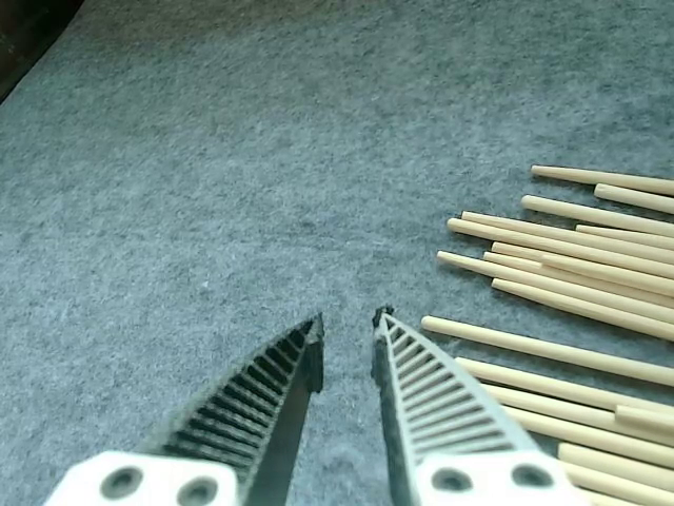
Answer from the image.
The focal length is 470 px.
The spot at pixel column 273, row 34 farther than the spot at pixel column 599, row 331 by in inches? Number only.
7.0
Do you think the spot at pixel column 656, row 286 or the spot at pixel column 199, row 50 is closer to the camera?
spot at pixel column 656, row 286
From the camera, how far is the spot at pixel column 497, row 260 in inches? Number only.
7.6
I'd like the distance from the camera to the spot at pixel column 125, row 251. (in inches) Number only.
10.8
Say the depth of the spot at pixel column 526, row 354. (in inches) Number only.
6.9
